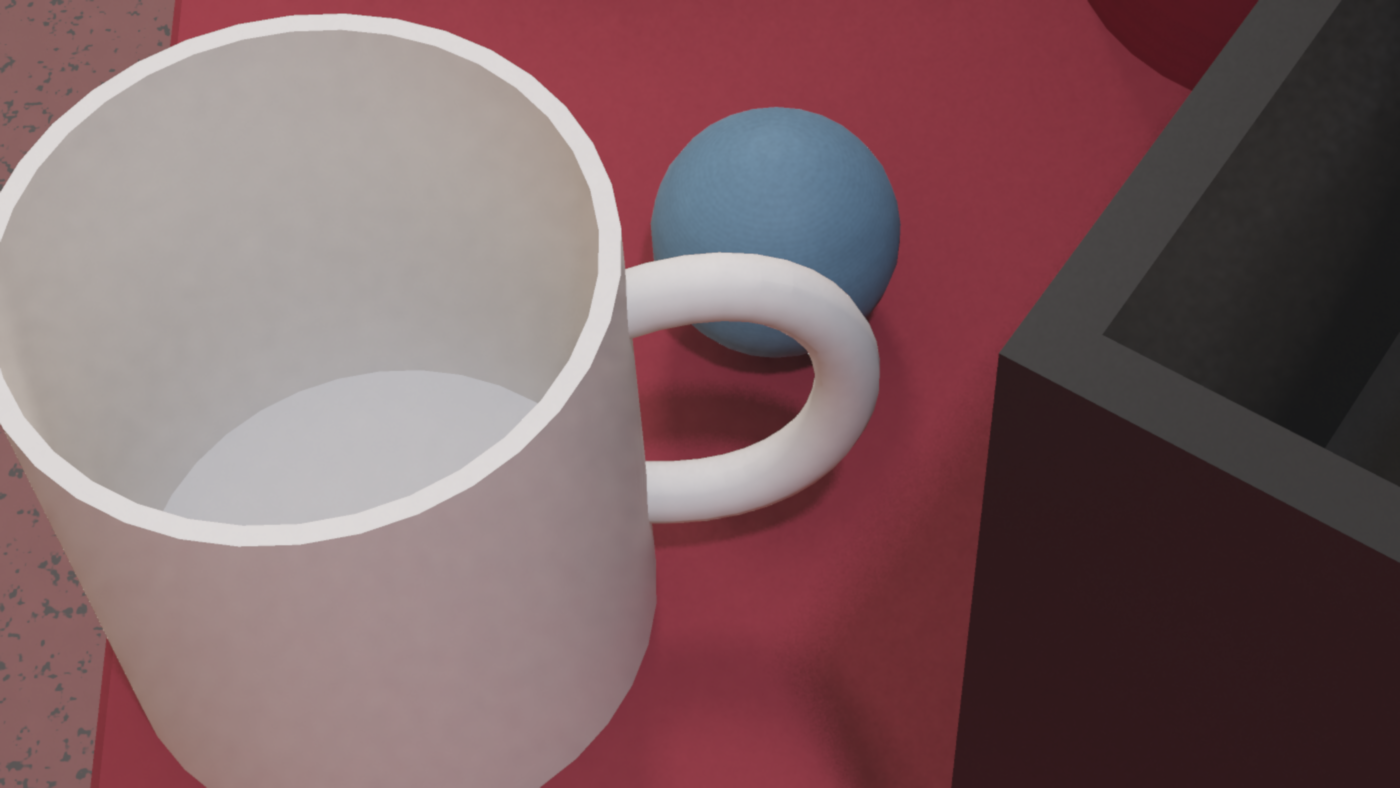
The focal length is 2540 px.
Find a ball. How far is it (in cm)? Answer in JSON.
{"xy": [781, 209], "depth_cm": 41.5}
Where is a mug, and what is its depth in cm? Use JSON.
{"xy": [354, 361], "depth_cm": 44.1}
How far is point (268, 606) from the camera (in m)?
0.34
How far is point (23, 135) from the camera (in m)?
1.53
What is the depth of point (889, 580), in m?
0.42
